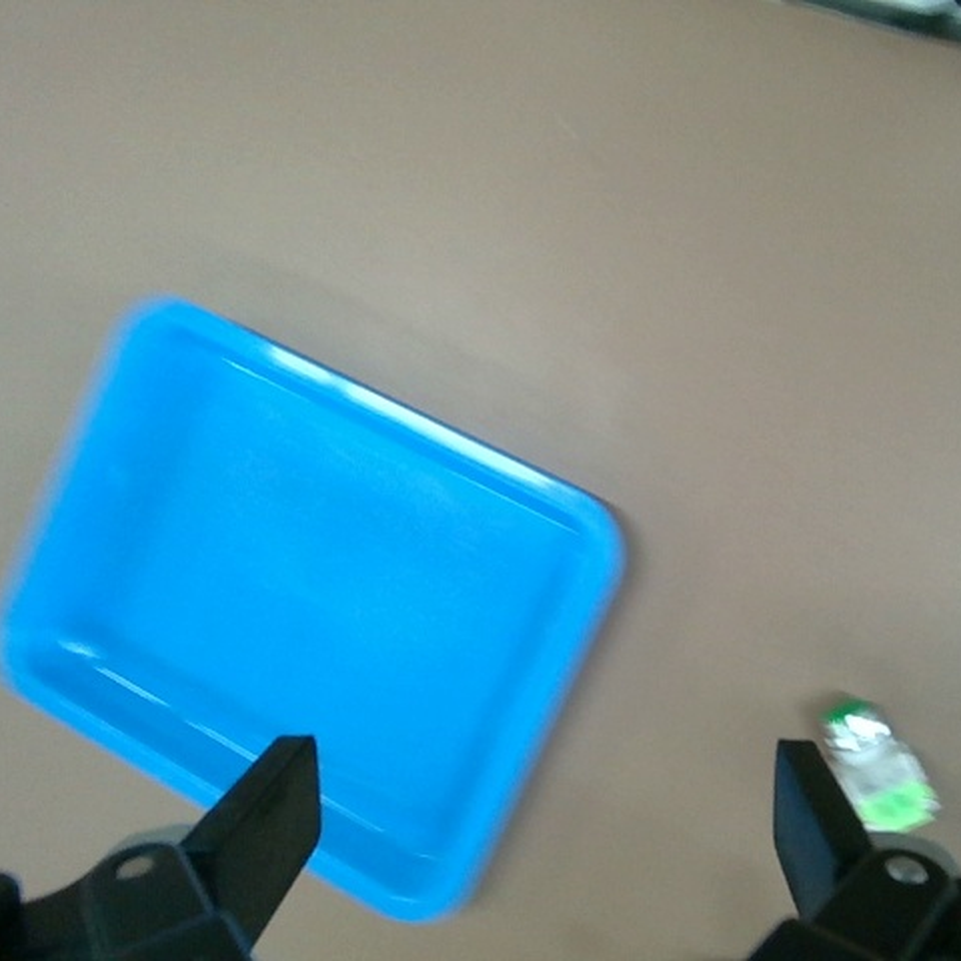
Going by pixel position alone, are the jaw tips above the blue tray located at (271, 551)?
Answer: No
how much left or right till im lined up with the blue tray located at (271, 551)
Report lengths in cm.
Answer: Left: 19.0 centimeters
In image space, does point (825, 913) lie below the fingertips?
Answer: Yes
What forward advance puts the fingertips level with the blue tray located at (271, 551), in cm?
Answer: About 31.3 centimeters
